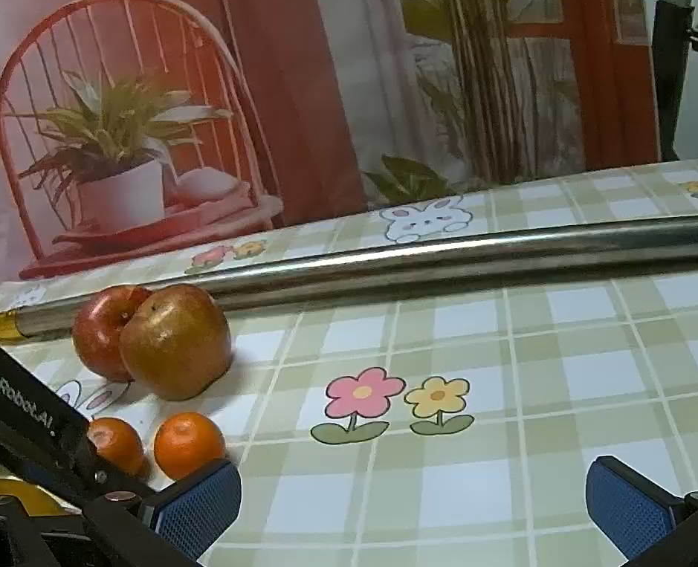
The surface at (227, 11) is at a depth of 0.608 meters.
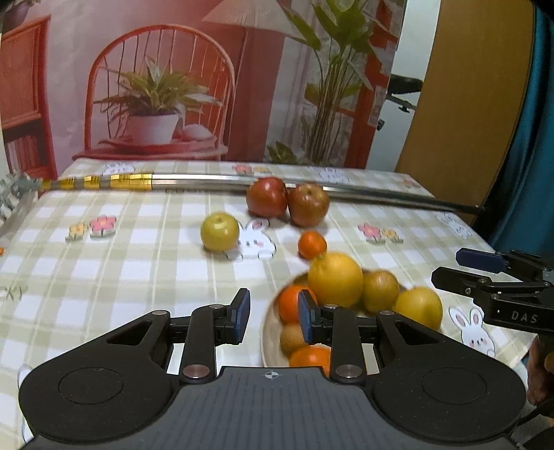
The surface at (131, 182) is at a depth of 0.368 meters.
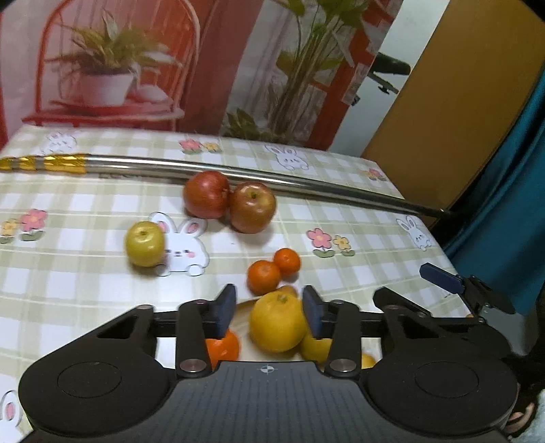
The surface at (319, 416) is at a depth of 0.042 meters.
